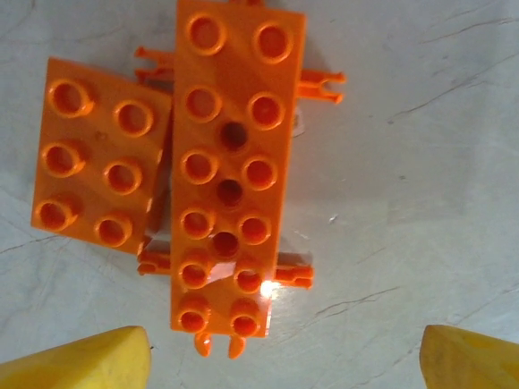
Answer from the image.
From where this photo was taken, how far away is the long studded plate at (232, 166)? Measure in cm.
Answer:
About 9.5 centimeters from the camera.
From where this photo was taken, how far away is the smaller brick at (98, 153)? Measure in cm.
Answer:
About 9.3 centimeters from the camera.
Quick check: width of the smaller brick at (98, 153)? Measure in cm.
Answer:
That'd be about 3.2 centimeters.
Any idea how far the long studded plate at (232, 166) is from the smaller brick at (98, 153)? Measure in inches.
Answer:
Best guess: 1.4 inches.
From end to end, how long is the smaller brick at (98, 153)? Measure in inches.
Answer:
It's about 1.9 inches long.
